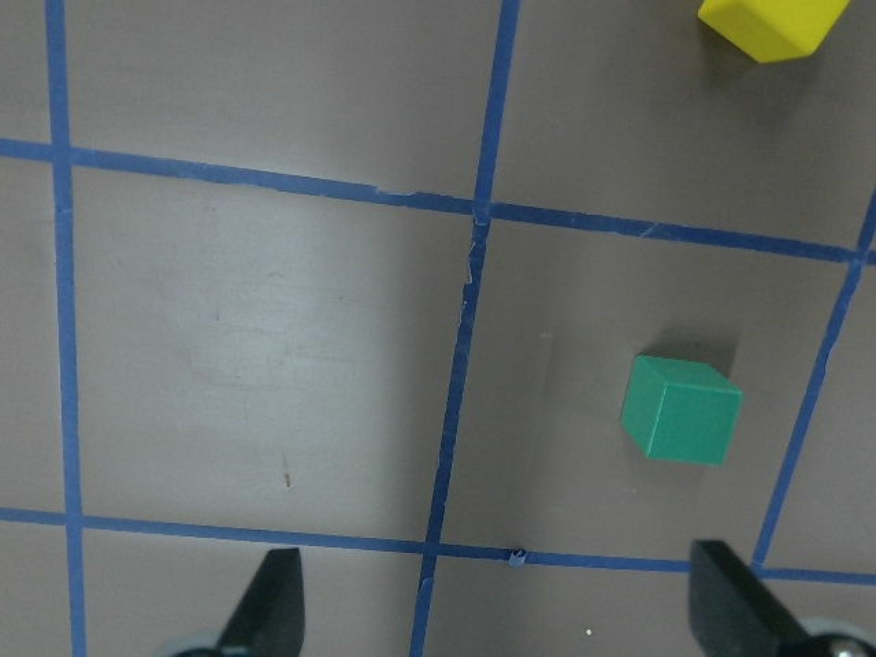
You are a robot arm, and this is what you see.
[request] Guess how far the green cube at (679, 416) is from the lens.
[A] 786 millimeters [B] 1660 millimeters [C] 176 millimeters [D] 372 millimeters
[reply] D
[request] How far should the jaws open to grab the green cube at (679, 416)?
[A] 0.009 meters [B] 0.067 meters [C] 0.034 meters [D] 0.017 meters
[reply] B
